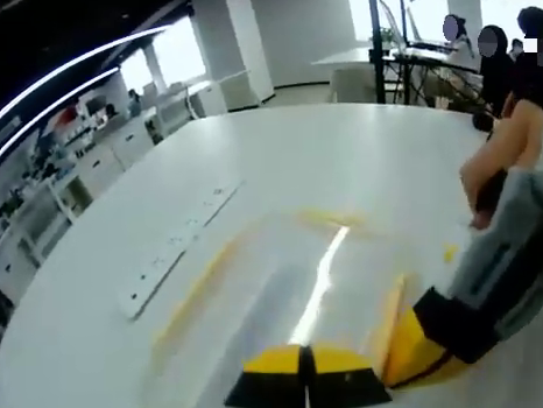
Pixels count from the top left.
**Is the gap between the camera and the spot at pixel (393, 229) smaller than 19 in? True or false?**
true

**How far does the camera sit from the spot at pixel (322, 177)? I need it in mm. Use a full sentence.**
The spot at pixel (322, 177) appears at a camera distance of 389 mm.

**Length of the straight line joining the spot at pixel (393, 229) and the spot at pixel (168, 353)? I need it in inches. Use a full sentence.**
As the crow flies, the spot at pixel (393, 229) to the spot at pixel (168, 353) is 11.7 in.

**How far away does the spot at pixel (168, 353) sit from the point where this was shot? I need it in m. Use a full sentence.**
In this image, the depth of the spot at pixel (168, 353) is roughly 0.215 m.

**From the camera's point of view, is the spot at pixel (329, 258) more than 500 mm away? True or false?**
false

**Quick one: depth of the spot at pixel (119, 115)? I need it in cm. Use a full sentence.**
The spot at pixel (119, 115) has a depth from the camera of 315.5 cm.

